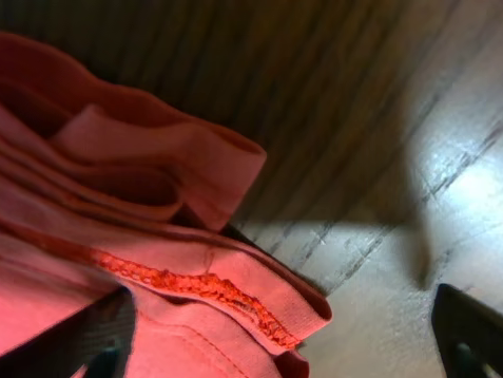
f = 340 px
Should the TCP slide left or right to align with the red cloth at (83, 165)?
Left
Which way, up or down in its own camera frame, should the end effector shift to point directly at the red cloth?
Up
